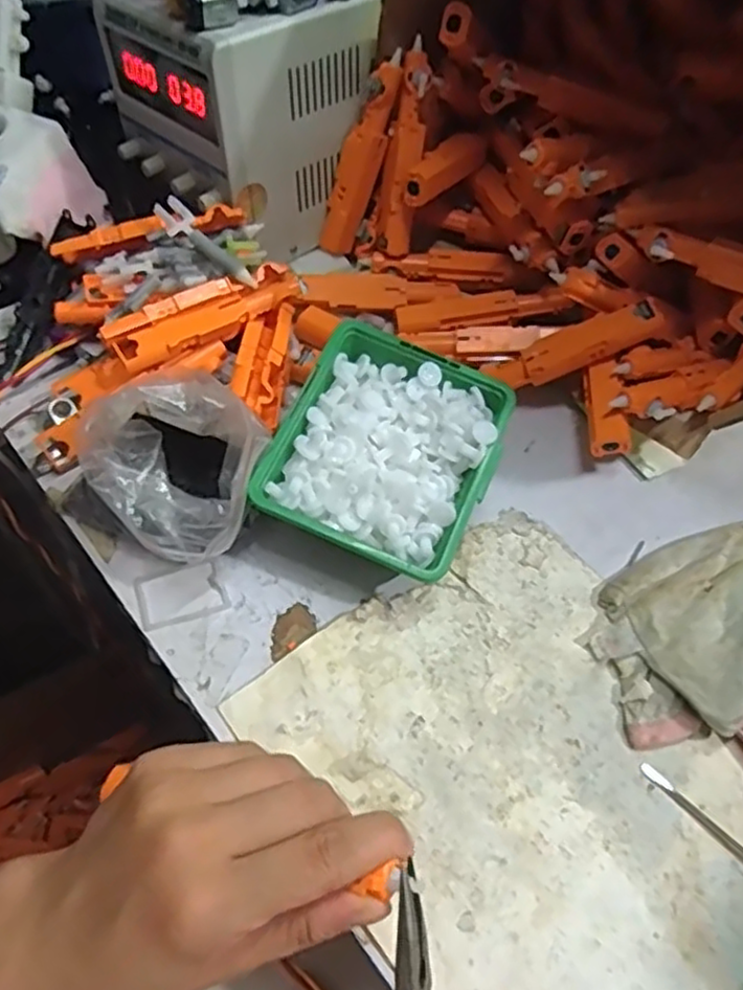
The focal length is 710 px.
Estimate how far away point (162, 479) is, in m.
0.335
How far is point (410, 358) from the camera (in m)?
0.365
